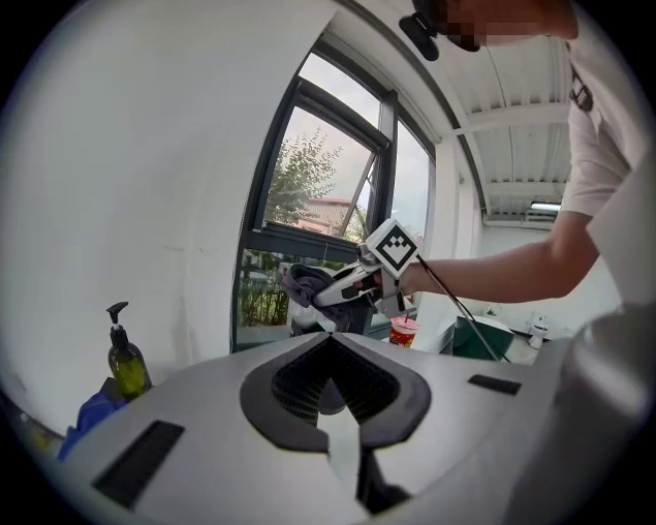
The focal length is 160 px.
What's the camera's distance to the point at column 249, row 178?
11.9 inches
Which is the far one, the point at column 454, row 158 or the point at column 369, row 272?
The point at column 454, row 158
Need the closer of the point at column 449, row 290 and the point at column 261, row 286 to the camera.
The point at column 449, row 290
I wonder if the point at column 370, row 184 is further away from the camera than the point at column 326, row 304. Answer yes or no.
Yes
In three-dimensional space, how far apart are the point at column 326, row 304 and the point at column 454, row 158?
77.4 inches
